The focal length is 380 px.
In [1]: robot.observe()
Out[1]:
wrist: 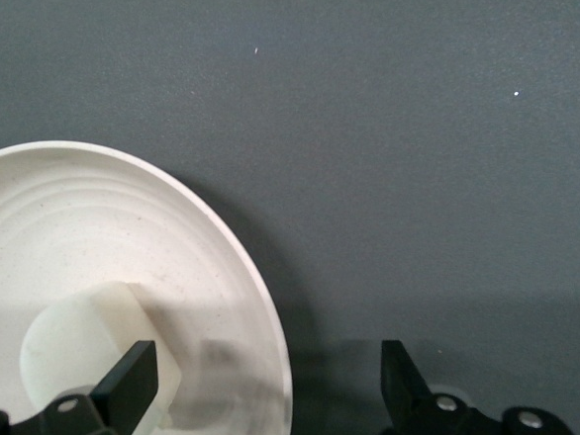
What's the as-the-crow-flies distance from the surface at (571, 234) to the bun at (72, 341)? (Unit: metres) 0.20 m
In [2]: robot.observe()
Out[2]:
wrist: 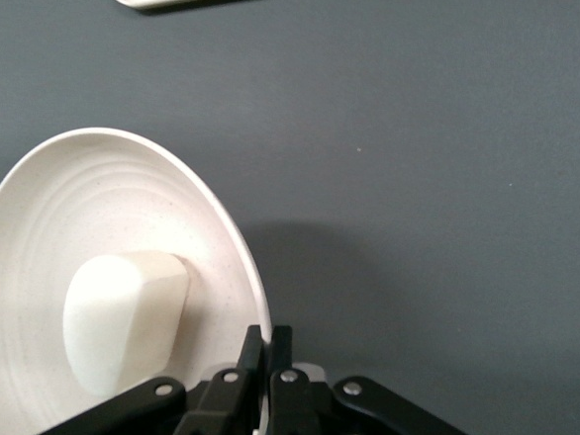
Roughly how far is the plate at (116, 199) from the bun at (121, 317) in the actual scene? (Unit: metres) 0.06 m
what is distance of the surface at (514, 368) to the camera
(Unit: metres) 0.27 m
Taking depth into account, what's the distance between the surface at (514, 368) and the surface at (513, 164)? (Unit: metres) 0.14 m
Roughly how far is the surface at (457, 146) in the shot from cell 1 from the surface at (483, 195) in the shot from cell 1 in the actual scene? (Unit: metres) 0.02 m
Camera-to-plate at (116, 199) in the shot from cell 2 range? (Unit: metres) 0.19 m
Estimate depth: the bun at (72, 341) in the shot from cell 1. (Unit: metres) 0.14 m
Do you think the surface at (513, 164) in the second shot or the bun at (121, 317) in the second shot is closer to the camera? the bun at (121, 317) in the second shot
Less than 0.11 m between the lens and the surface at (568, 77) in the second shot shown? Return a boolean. false
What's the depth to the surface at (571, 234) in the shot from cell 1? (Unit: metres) 0.16 m
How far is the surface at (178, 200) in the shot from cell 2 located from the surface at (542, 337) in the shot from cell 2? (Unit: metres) 0.26 m
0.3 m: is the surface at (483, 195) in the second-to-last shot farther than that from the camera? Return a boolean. false
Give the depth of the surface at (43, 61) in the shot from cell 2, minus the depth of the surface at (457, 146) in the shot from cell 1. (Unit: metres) 0.21 m
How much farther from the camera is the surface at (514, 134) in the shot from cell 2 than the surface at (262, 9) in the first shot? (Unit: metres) 0.10 m
